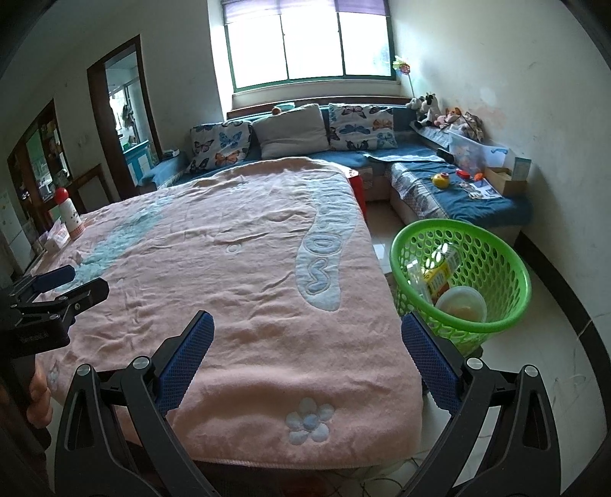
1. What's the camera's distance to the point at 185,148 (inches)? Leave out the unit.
78.2
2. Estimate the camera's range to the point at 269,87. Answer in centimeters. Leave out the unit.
226.4
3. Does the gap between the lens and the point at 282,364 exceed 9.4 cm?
yes
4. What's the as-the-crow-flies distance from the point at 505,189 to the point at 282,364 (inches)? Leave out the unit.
58.9
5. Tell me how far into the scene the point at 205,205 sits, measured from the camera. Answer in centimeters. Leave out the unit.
51.2
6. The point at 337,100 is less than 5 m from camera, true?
yes
